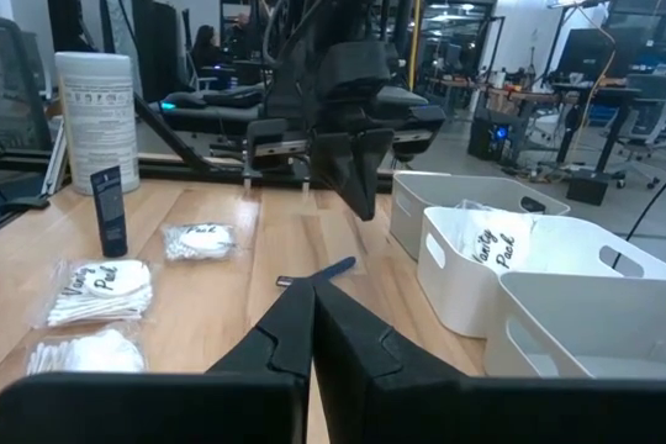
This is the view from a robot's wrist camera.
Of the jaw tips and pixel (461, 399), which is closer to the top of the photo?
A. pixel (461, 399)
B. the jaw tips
B

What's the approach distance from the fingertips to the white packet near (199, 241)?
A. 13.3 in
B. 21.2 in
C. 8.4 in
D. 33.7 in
A

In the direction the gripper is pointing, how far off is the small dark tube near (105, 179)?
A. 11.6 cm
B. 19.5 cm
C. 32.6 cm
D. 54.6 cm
C

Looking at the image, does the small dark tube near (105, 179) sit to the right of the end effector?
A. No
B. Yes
A

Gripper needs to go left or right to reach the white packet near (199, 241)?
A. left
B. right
A

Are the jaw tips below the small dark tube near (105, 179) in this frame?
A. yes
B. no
A

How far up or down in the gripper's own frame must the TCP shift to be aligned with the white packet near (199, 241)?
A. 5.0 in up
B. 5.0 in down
B

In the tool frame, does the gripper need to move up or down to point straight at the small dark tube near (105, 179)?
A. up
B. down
B

